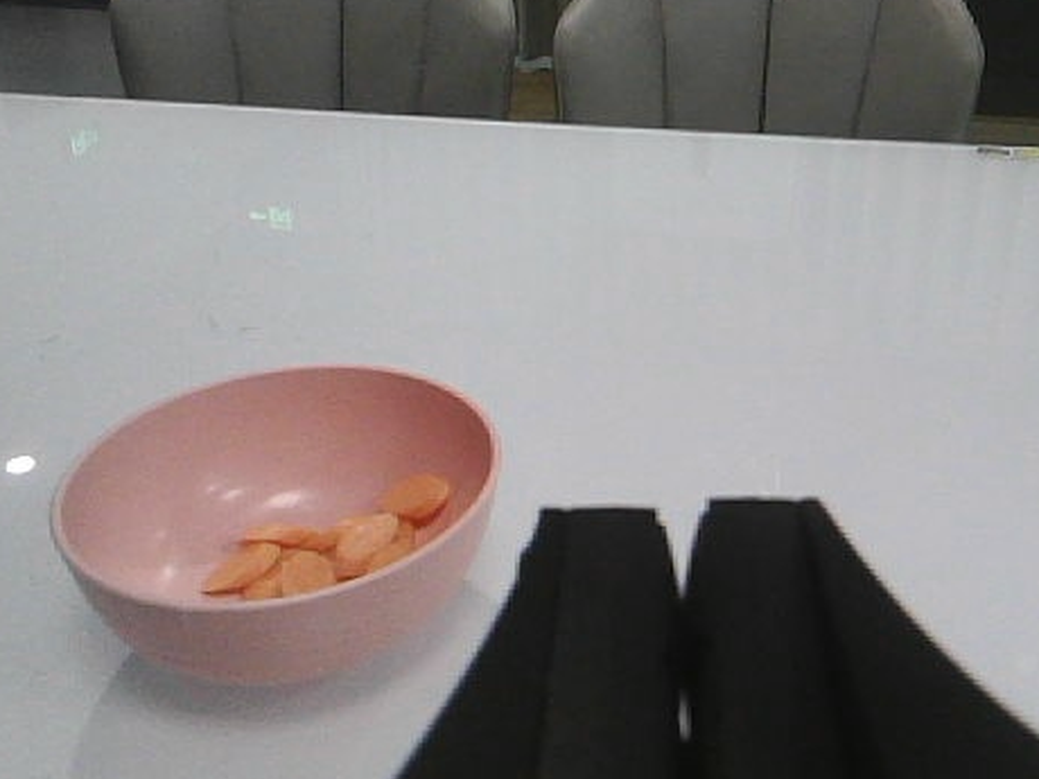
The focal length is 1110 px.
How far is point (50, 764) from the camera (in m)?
0.32
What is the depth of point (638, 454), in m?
0.47
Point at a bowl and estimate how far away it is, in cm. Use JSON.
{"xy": [287, 445], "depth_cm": 40.7}
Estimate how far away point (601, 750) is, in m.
0.08
